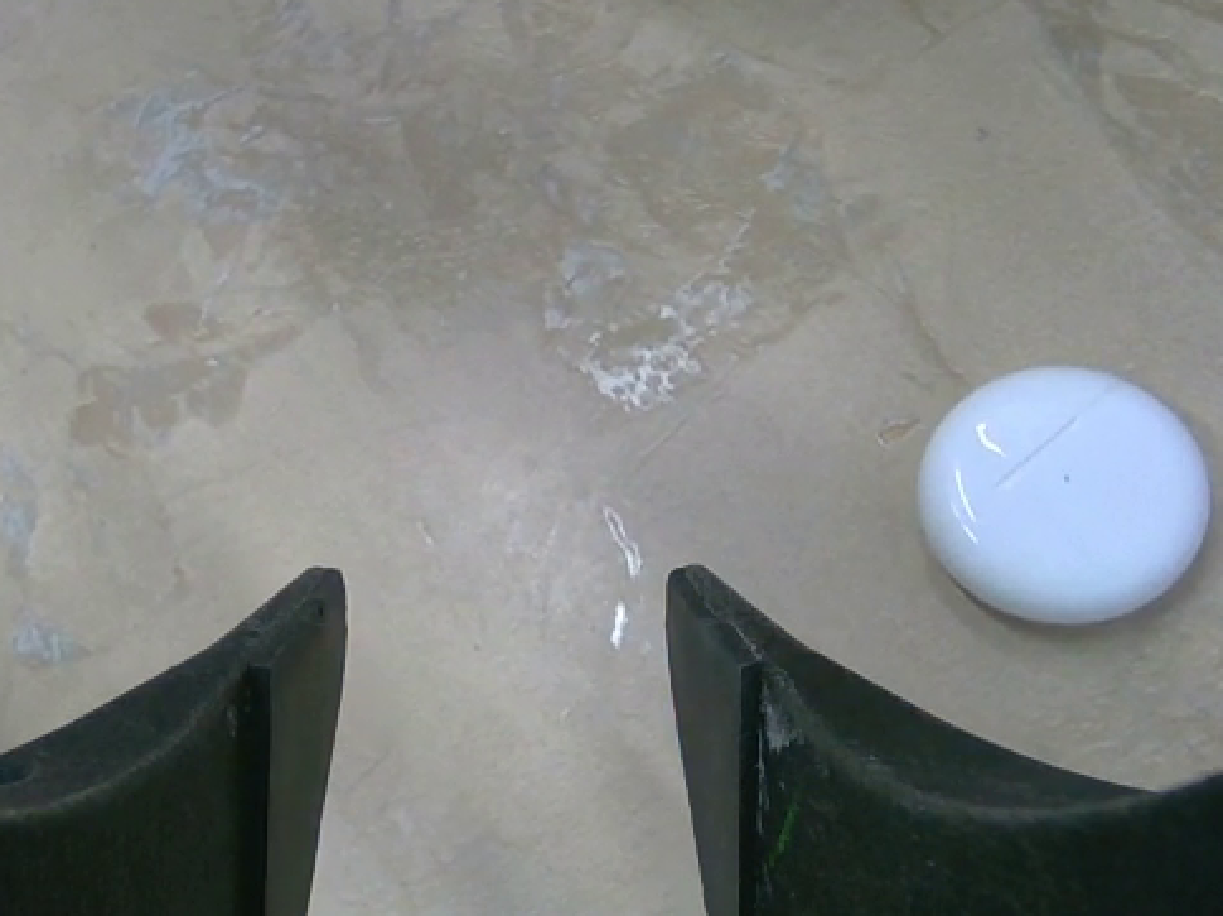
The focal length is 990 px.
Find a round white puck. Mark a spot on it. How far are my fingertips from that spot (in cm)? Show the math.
Where the fingertips would meet: pixel (505, 585), depth ~ 15.0 cm
Round white puck: pixel (1060, 485), depth ~ 18.0 cm
Ahead = object depth - fingertip depth = 18.0 - 15.0 = 3.0 cm
Right of the fingertips ~ 10.2 cm
Down from the fingertips ~ -1.5 cm
Straight-line distance = sqrt(ahead**2 + right**2 + down**2) = sqrt(3.0**2 + 10.2**2 + (-1.5)**2) = 10.7 cm
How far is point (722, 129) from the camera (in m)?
0.245
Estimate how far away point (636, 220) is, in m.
0.246
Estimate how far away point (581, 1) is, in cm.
27.0
